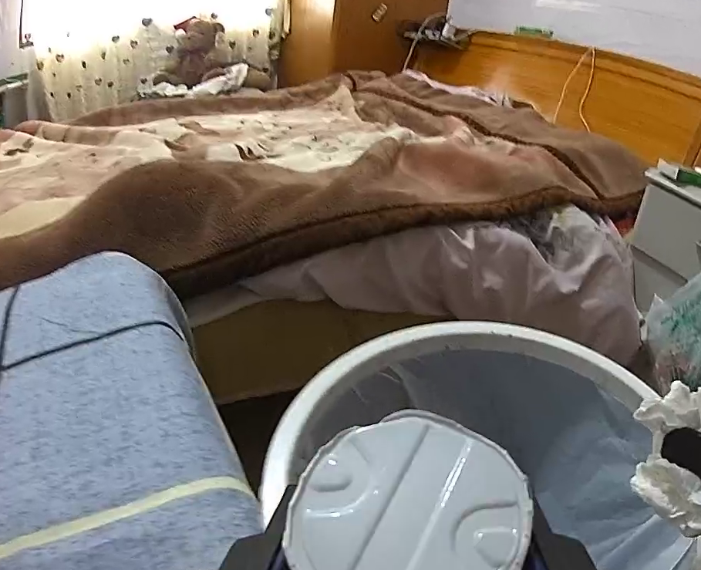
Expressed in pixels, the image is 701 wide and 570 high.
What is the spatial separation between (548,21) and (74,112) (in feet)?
7.42

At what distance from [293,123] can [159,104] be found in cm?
63.7

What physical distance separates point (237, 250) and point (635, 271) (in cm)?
74.7

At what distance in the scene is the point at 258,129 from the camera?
4.198ft

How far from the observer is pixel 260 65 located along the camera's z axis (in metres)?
2.44

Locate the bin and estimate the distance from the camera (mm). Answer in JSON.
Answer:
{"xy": [297, 418], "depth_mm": 235}

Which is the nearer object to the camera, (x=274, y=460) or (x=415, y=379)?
(x=274, y=460)

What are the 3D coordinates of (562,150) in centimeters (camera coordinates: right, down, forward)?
(47.3, -33.0, 99.0)

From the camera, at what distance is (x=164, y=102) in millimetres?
1620

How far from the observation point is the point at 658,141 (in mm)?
1051

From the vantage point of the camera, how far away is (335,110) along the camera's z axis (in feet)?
5.53

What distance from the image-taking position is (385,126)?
140.6 cm

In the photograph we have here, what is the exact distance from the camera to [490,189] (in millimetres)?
778

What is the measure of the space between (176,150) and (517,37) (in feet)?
4.09

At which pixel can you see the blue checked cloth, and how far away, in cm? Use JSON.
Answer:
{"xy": [65, 430], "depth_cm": 22.6}

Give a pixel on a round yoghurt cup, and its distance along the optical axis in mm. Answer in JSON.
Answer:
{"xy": [409, 541], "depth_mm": 72}

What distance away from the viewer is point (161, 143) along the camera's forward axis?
1104 millimetres

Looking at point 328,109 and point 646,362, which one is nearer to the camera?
point 646,362

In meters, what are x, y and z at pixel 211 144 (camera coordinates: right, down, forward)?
(-0.339, -0.349, 1.091)

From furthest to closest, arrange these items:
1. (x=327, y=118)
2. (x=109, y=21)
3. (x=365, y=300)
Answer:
1. (x=109, y=21)
2. (x=327, y=118)
3. (x=365, y=300)
